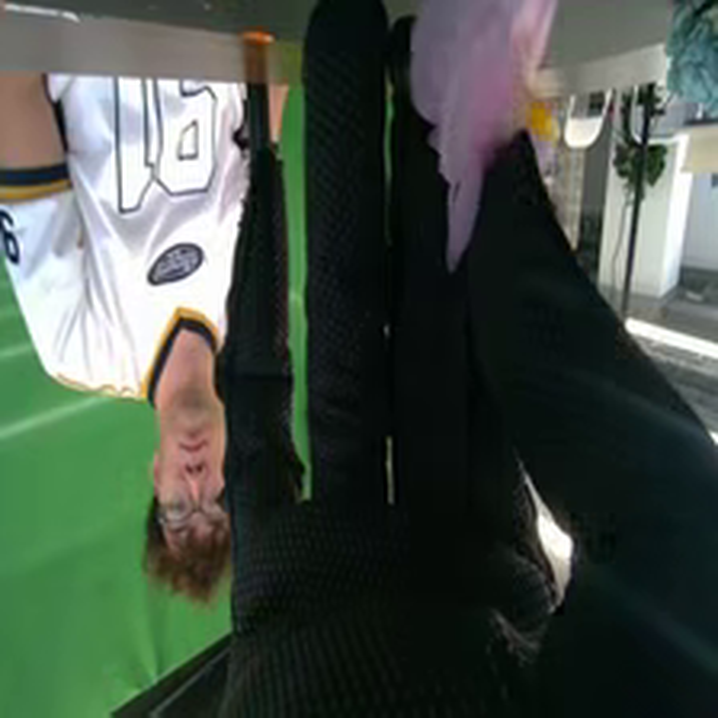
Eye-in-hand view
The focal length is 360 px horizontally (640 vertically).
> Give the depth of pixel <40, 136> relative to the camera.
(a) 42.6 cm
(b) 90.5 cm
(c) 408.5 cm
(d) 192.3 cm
a
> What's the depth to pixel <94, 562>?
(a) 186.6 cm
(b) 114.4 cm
b
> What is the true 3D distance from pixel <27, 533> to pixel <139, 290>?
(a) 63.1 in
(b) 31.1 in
b
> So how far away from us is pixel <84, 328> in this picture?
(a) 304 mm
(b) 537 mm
b
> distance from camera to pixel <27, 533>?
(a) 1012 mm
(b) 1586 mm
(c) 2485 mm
a
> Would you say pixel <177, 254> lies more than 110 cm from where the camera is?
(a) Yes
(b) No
b
